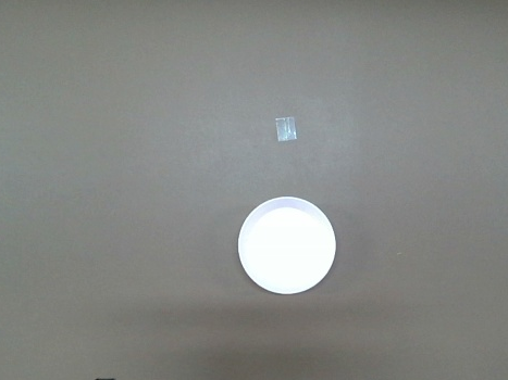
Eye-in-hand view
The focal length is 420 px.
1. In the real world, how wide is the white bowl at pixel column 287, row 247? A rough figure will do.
To fit around the white bowl at pixel column 287, row 247, the fingers should spread 13cm.
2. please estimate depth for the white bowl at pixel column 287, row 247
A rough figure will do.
From the lens, the white bowl at pixel column 287, row 247 is about 56cm away.
